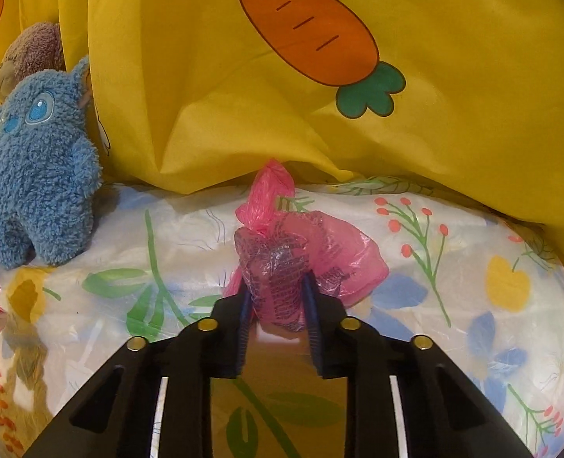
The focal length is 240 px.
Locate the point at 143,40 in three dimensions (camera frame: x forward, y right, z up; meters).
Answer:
(0.086, -0.077, 0.105)

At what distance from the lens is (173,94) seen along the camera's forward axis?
0.134m

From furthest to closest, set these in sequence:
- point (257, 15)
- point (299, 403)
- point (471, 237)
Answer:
point (471, 237)
point (257, 15)
point (299, 403)

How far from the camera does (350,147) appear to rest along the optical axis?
8.41 inches

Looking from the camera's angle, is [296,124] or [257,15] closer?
[257,15]

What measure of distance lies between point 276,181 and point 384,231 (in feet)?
0.315

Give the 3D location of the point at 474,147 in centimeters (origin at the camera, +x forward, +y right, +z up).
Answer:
(14.5, 16.2, 6.6)

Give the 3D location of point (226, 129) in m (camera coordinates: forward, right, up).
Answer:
(0.166, -0.041, 0.074)

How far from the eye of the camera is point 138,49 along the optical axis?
0.089 meters

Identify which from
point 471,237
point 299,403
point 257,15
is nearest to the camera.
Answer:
point 299,403

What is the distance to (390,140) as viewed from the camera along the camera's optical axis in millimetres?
191

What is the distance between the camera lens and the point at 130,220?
0.618 feet

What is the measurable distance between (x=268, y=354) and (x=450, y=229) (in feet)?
0.608

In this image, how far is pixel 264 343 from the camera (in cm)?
13.3

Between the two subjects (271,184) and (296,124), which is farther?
(296,124)

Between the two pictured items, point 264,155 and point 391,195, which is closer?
point 264,155

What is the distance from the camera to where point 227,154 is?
167 mm

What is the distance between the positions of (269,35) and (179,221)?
6.86 inches

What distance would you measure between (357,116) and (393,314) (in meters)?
0.168

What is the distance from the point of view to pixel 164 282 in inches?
5.90

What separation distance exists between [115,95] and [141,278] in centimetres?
13.3

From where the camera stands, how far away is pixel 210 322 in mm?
78

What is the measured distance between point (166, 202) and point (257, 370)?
0.160 metres
